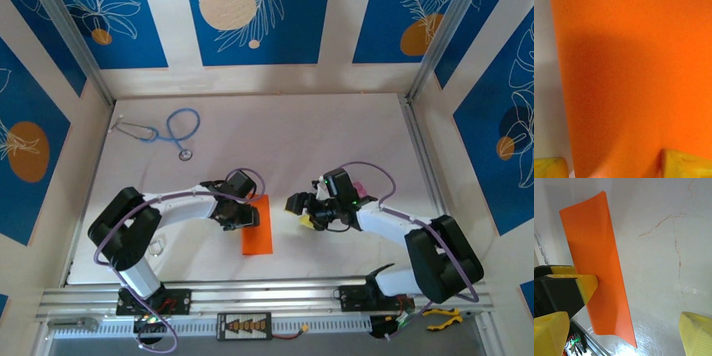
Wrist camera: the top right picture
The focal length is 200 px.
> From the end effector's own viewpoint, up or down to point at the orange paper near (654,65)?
up
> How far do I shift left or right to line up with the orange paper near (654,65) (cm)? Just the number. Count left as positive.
-1.7
